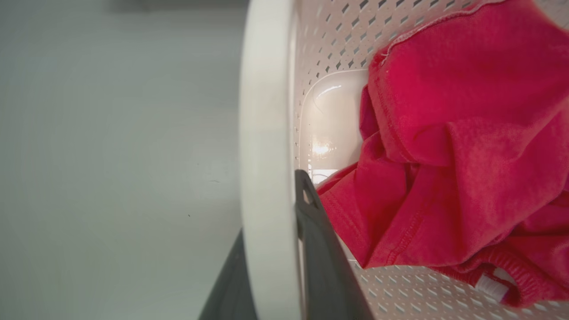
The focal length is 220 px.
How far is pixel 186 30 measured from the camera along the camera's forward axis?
20.6 cm

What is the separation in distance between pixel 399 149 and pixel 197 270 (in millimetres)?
205

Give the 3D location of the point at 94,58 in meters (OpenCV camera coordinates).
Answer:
(-0.188, -0.111, 0.201)

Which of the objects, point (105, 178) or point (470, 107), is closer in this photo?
point (470, 107)

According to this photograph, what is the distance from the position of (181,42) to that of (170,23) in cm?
2.2

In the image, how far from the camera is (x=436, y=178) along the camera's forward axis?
145 mm

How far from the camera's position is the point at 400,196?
6.16 inches

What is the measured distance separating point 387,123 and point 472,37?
73 mm

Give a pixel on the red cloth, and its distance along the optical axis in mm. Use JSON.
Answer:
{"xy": [444, 134], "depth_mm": 137}

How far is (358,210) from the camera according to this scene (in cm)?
16.9

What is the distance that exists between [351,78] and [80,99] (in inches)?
10.29

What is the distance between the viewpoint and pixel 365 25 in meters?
0.148

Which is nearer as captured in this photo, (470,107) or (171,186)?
(470,107)

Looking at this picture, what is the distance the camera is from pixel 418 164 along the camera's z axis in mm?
154

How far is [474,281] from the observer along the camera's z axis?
15.2 centimetres

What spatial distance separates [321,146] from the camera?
0.199m

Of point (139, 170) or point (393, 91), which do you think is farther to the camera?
point (139, 170)

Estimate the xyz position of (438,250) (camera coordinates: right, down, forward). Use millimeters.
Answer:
(104, 54, 144)

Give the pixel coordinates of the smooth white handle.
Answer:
[266,134]
